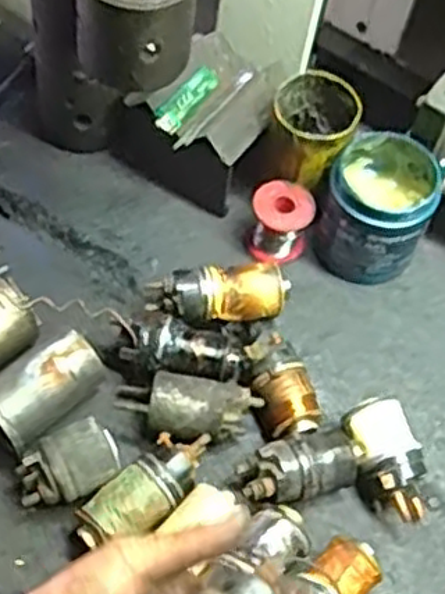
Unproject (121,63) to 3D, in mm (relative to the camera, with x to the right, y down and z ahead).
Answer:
(-77, -176, 657)

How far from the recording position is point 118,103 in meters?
0.82

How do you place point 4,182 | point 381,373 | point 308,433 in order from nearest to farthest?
point 308,433, point 381,373, point 4,182

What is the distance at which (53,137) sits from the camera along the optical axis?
32.89 inches

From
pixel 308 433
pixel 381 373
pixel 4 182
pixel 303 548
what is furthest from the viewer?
pixel 4 182

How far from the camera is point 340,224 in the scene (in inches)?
29.43

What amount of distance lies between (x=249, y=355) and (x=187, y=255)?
0.452ft

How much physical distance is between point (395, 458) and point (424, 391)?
11.0 cm

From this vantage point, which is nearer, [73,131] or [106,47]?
[106,47]

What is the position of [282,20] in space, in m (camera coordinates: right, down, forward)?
(0.070, -0.323, 1.035)

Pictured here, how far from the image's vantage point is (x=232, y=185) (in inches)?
32.12

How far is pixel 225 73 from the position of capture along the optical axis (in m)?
0.81

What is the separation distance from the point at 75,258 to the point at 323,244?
0.748 feet

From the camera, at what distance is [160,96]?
79.6 cm

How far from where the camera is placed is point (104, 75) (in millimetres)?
686

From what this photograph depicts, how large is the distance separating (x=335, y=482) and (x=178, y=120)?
0.35 metres

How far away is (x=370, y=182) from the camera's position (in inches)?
31.33

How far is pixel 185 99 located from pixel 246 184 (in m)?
0.10

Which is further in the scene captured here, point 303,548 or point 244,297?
point 244,297

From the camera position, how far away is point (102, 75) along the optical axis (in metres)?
0.69

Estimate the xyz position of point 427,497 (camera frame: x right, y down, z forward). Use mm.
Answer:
(167, 163, 682)

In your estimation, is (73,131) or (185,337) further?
(73,131)

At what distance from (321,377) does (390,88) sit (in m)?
0.79
